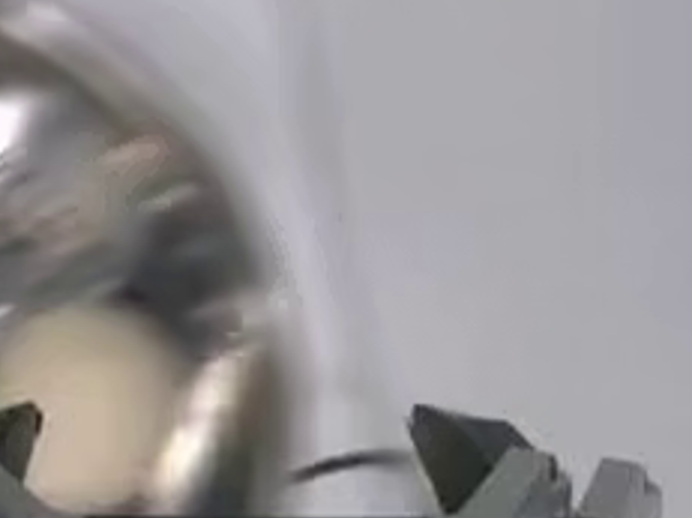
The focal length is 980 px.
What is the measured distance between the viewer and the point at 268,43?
0.74 meters

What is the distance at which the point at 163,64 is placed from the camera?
677 mm

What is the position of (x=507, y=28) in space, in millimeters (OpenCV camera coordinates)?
(89, -131, 571)

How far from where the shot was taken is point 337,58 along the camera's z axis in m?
0.72

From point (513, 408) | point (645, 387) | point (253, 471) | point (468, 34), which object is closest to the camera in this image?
point (253, 471)

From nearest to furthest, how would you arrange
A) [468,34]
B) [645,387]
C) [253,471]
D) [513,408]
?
[253,471] → [645,387] → [513,408] → [468,34]

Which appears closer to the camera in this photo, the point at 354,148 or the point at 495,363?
the point at 495,363

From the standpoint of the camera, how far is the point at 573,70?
1.723 feet

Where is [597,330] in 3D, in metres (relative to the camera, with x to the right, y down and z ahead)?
(0.116, 0.033, 0.492)

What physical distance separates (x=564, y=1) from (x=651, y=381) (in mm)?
203

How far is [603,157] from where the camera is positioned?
1.647ft

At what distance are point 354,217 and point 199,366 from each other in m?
0.35

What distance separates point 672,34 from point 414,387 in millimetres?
247

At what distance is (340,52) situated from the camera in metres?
0.71

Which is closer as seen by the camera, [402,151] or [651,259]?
[651,259]

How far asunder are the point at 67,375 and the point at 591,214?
0.922ft

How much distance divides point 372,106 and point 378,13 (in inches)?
2.59

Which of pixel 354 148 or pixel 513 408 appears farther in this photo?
pixel 354 148

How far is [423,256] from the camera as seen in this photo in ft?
2.00

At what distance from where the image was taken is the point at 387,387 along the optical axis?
0.62 m

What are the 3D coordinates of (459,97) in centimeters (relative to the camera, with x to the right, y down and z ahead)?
(6.6, -9.7, 60.0)

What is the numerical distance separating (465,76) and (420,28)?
6.2 centimetres

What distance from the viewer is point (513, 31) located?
566 millimetres
